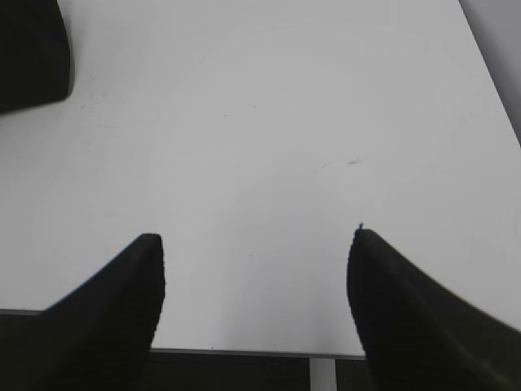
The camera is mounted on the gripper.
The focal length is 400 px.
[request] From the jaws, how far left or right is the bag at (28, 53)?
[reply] Left by 22.2 centimeters
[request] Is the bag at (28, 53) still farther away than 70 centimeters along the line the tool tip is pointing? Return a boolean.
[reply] False
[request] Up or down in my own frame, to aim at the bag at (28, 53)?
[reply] Up
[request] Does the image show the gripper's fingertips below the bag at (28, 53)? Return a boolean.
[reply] True
